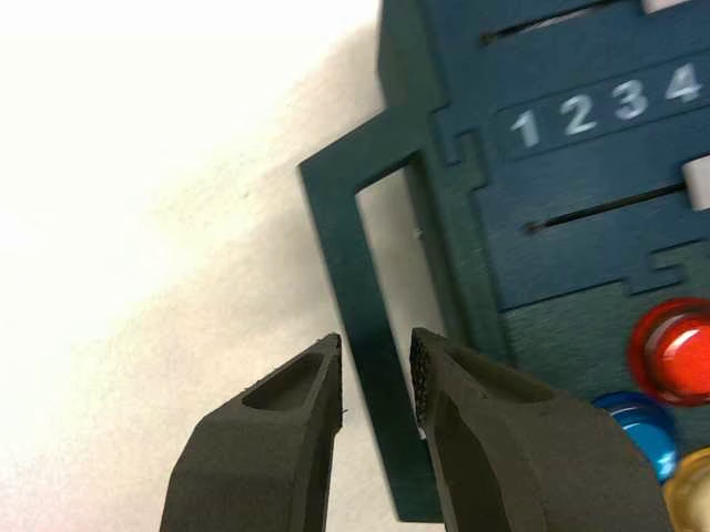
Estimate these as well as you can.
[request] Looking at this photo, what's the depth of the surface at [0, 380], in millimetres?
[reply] Roughly 244 millimetres.
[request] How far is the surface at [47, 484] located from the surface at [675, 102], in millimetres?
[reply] It's about 321 millimetres.
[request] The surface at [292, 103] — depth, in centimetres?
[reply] That's 22.8 centimetres.
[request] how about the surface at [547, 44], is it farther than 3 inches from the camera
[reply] yep
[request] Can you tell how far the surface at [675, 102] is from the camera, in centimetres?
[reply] The surface at [675, 102] sits about 13.9 centimetres away.
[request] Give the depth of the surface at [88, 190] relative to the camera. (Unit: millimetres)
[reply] Estimated at 234 millimetres.
